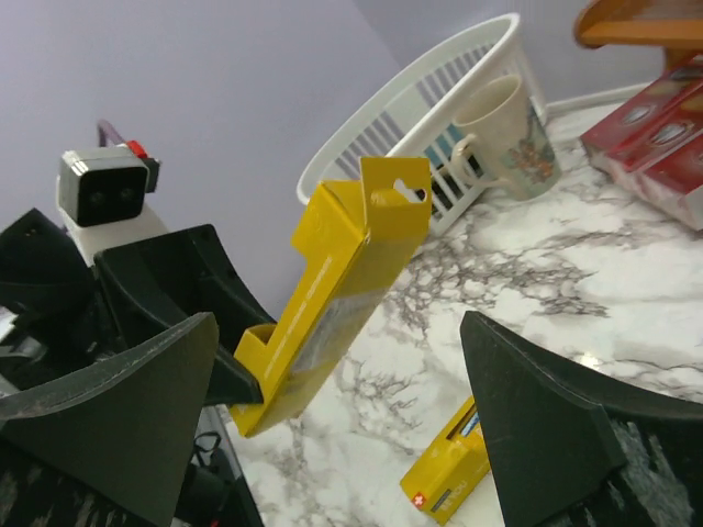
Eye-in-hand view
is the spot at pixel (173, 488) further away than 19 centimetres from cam No
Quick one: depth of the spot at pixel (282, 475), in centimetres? 52.4 centimetres
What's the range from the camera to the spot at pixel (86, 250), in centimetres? 25.8 centimetres
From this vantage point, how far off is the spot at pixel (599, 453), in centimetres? 6.5 centimetres
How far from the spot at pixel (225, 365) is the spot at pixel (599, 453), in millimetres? 192 millimetres
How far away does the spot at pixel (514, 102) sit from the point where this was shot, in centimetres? 49.1 centimetres
